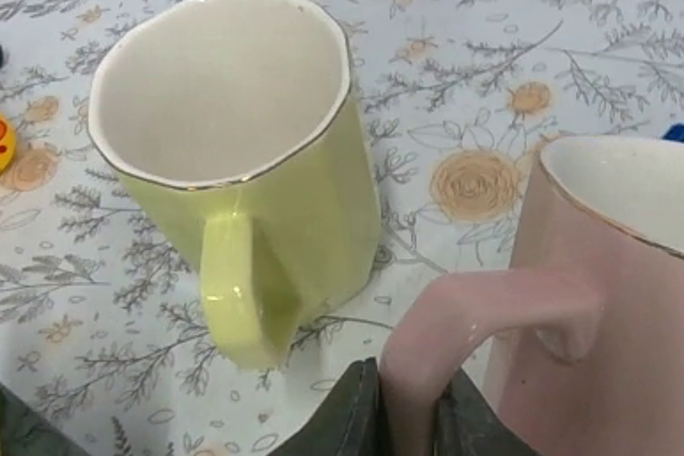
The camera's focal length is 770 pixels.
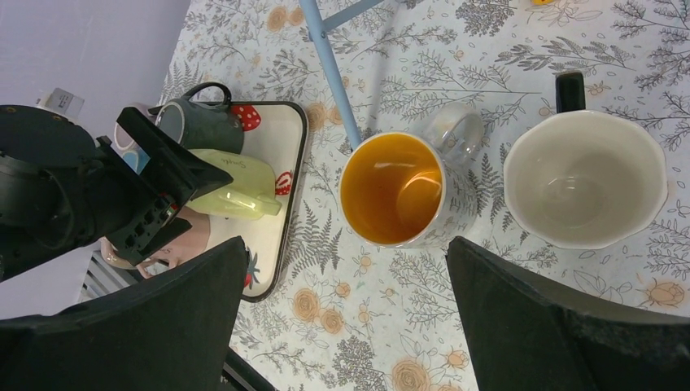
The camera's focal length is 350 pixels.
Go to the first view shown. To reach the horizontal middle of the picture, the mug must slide right.
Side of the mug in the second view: right.
